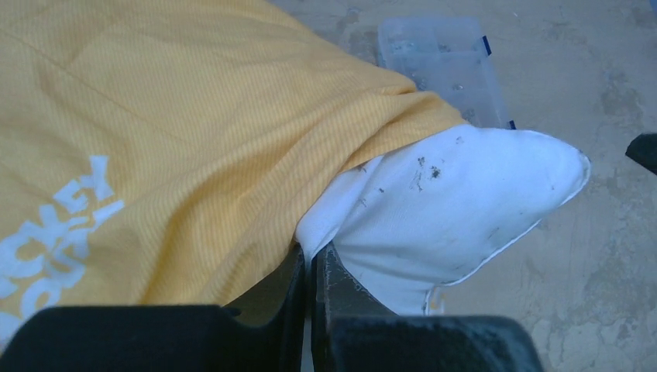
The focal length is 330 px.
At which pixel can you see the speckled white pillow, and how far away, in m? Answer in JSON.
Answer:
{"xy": [465, 194], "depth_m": 0.162}

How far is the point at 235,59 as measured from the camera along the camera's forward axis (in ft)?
0.675

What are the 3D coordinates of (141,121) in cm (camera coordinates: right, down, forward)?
(-11.8, -4.2, 20.3)

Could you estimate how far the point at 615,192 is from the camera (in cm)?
46.1

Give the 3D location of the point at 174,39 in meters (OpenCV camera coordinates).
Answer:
(-0.104, -0.098, 0.216)

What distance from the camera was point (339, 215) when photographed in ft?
0.440

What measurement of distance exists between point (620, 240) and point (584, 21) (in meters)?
0.349

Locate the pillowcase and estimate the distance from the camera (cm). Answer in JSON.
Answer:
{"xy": [155, 116], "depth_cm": 20.2}

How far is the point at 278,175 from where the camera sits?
0.153 meters

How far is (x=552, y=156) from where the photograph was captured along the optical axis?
172 millimetres

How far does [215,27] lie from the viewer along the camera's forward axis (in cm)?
22.2

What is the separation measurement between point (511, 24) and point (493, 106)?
0.186 meters

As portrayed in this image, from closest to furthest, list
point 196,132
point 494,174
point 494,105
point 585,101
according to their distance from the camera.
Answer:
point 494,174 → point 196,132 → point 494,105 → point 585,101

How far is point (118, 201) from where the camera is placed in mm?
198

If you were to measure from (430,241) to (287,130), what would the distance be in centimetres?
8.9

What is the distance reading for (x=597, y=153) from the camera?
0.471 meters

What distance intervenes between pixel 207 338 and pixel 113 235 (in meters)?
0.186

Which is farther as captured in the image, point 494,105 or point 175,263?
point 494,105

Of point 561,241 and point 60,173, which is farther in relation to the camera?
point 561,241
